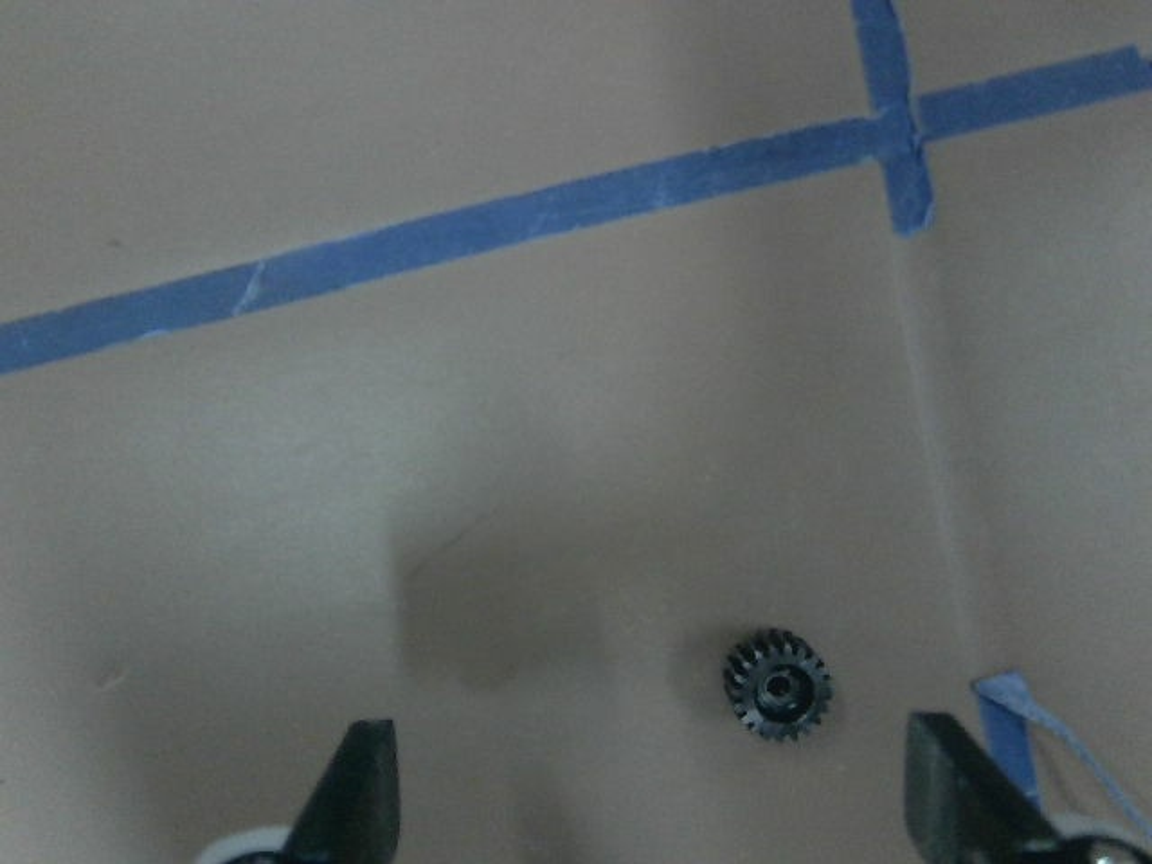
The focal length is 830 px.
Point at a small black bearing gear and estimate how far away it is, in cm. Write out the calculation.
Location: (778, 683)
Edges: (753, 636), (802, 732)
Size in pixels = sqrt((802 - 753)^2 + (732 - 636)^2) = 108 px
Actual size ≈ 2.3 cm
Distance = focal length * actual size / size in pixels = 830 * 2.3 / 108 = 17.7 cm
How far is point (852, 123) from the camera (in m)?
0.176
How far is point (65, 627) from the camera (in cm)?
17.9
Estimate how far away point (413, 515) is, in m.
0.180
